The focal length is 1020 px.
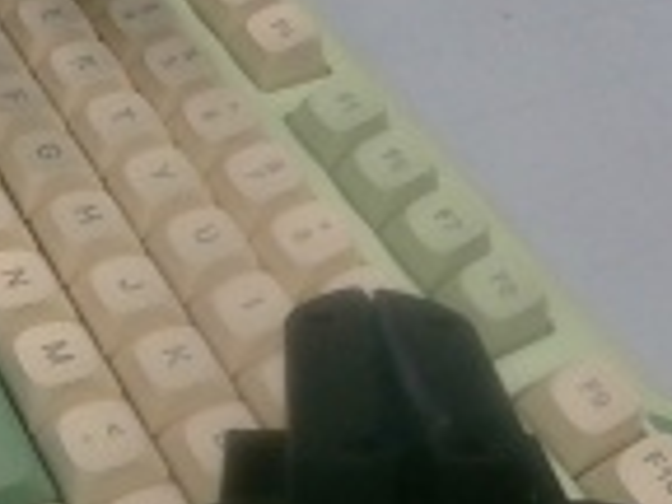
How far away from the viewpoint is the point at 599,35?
0.35m

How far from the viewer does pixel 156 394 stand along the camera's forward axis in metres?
0.18

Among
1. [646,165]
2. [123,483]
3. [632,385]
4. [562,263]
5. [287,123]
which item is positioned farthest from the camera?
[646,165]

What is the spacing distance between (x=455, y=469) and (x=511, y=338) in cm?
12.4

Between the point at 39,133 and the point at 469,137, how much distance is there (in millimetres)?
131

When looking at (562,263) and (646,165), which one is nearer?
(562,263)

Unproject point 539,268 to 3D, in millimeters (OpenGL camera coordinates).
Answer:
(42, -4, -215)

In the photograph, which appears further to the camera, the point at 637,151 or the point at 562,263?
the point at 637,151

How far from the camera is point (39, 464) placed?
0.544 ft

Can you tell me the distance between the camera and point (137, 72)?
0.769 feet

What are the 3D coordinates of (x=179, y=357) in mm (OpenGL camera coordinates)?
(-29, -19, -183)

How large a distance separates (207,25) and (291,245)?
78 millimetres

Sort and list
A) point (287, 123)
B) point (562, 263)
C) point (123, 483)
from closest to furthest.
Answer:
point (123, 483) → point (287, 123) → point (562, 263)

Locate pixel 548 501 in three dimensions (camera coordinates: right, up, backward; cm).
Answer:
(1.7, -2.0, -8.0)

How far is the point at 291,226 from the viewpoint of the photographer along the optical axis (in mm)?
206

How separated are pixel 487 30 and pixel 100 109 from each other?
0.517 feet

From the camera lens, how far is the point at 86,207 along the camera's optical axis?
0.662ft

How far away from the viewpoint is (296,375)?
94 millimetres

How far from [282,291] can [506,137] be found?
126 millimetres

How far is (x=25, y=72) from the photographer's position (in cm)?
22.8

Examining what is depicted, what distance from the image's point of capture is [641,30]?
14.19 inches

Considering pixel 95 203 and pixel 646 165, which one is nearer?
pixel 95 203

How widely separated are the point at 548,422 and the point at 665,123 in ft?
0.55
